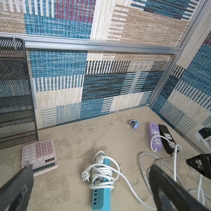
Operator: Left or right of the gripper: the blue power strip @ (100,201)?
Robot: Right
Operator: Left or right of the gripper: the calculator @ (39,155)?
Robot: Left
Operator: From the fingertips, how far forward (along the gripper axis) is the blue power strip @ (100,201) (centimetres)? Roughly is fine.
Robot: 13 cm
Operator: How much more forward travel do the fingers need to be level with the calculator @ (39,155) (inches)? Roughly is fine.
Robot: 10 in
